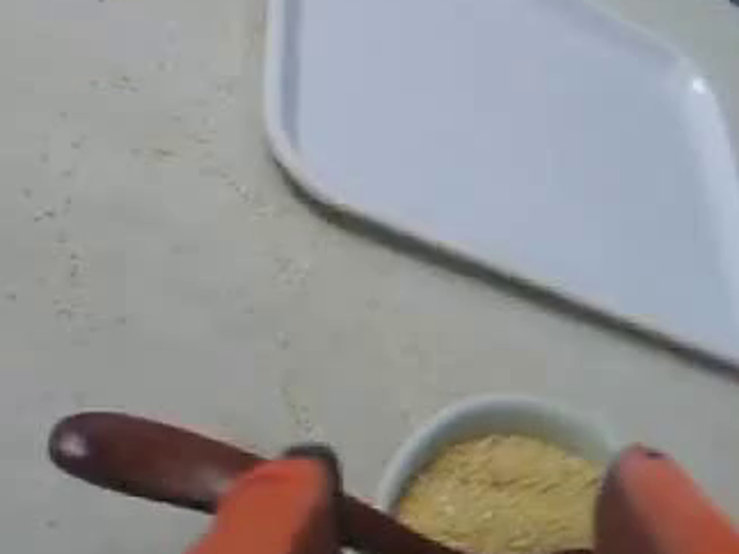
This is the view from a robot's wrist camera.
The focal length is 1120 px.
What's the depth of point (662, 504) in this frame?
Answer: Around 101 mm
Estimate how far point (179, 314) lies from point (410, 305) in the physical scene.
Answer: Around 87 mm
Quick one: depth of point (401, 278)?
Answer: Around 391 mm
